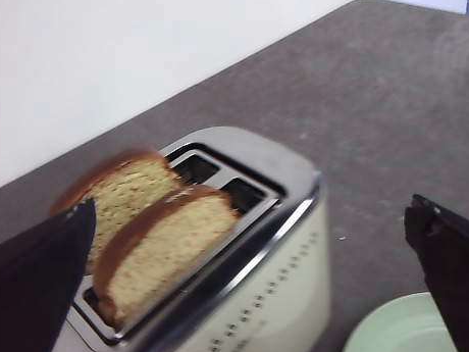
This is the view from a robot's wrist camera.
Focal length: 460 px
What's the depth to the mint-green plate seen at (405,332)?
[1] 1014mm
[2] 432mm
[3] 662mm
[2]
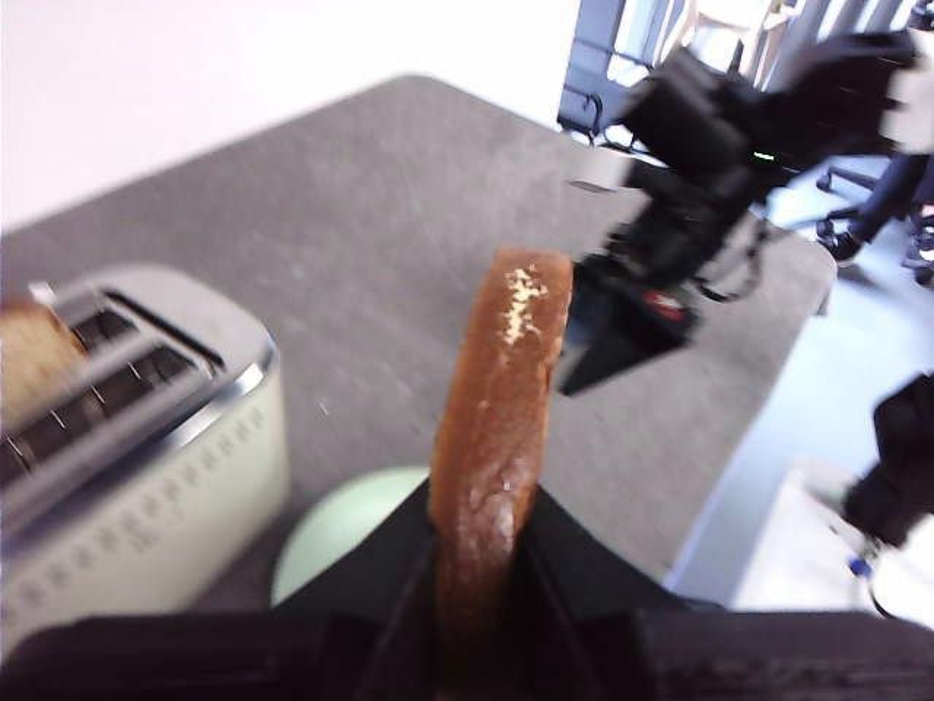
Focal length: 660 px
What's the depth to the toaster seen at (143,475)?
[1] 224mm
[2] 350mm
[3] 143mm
[2]
